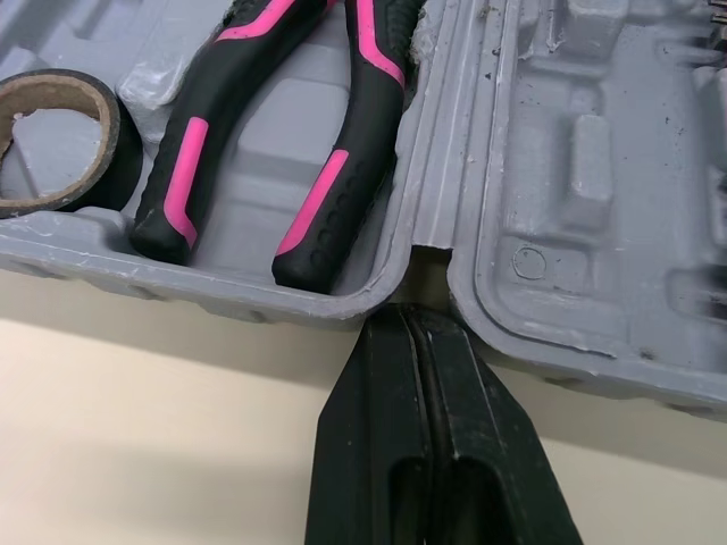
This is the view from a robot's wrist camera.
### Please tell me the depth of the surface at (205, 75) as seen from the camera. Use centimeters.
10.5

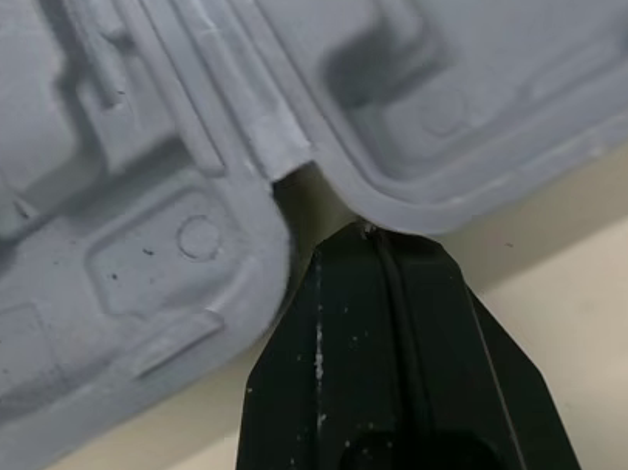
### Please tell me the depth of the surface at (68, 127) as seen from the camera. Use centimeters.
9.8

